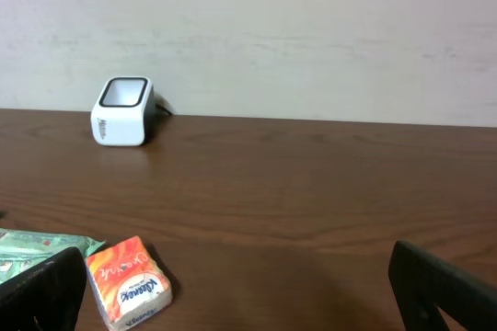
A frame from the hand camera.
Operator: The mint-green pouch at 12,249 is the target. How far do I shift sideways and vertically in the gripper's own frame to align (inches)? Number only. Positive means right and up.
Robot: -8.1, -4.5
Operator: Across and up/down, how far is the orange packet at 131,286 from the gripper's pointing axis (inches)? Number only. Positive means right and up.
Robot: -3.2, -4.6
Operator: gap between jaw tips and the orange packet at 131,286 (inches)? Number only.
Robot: 6.9
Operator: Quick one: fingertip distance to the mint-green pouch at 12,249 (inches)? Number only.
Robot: 10.8
